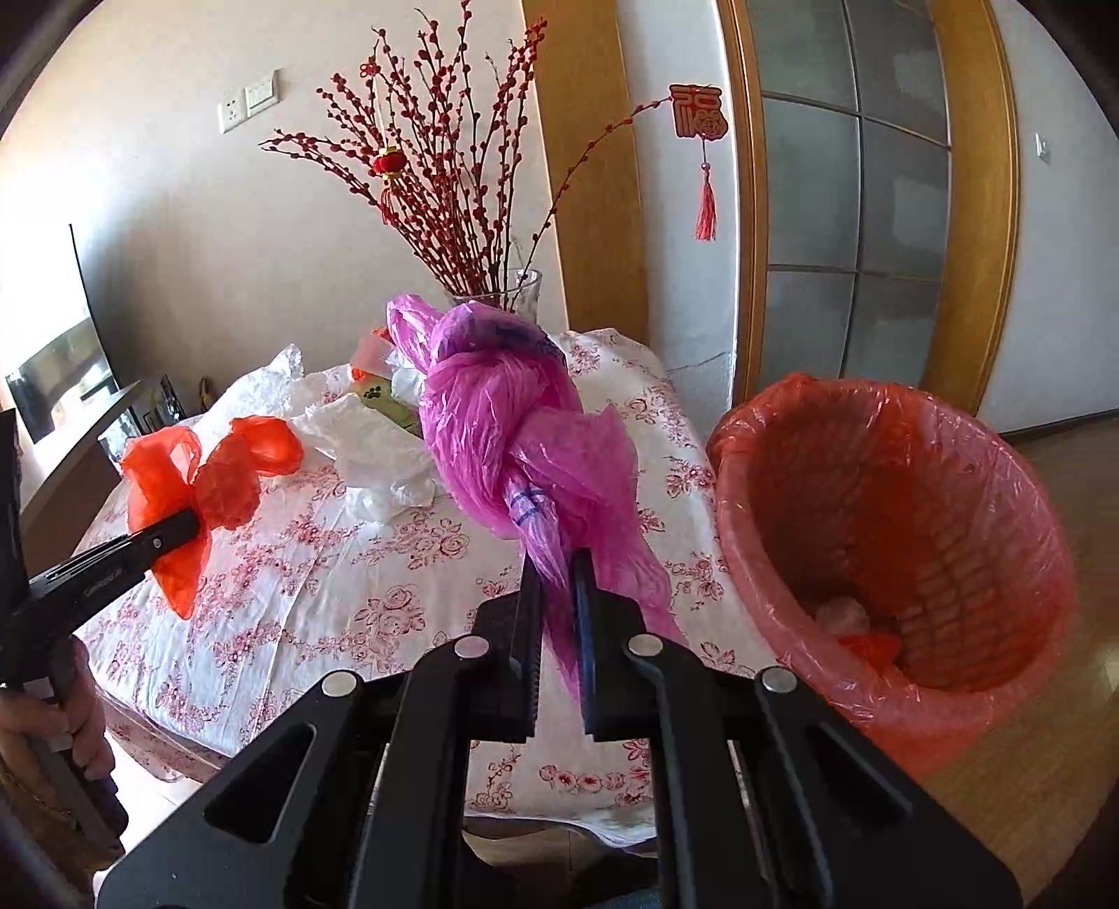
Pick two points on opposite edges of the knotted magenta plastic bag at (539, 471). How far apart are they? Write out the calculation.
Real size: about 5.4 cm
Edges: (463, 510), (625, 429)
Size in pixels = sqrt((625 - 463)^2 + (510 - 429)^2) = 181 px
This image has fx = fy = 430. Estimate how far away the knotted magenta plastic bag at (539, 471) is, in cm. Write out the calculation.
Depth = focal length * real size / size in pixels = 430 * 5.4 / 181 = 12.8 cm
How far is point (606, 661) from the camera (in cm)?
7.5
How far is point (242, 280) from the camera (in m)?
0.742
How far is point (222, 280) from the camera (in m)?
0.733
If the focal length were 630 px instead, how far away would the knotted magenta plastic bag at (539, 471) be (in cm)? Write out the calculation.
Depth = focal length * real size / size in pixels = 630 * 5.4 / 181 = 18.8 cm
